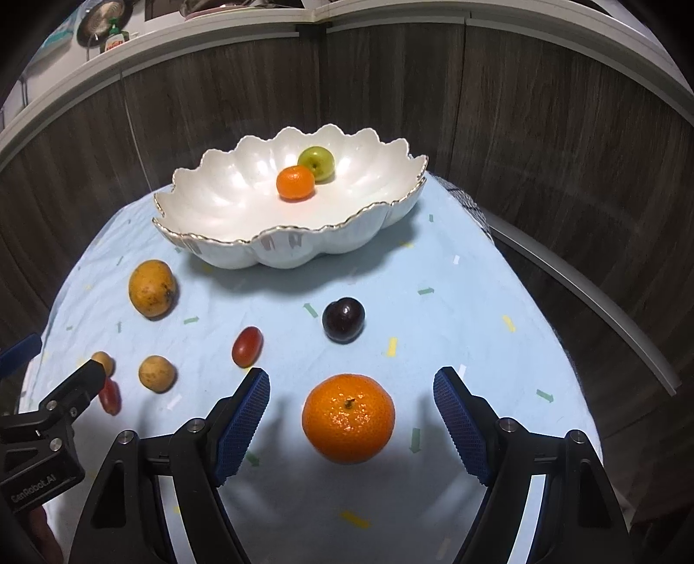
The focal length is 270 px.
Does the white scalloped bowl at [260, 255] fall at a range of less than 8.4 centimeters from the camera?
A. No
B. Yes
A
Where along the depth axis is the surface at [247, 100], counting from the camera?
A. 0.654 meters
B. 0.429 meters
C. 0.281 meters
B
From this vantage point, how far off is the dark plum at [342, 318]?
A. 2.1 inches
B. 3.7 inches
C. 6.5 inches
C
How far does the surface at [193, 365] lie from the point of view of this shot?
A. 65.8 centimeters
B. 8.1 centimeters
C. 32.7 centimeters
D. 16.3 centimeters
D
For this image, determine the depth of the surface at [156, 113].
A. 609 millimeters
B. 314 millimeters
B
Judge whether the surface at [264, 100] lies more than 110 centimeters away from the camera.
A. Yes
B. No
B
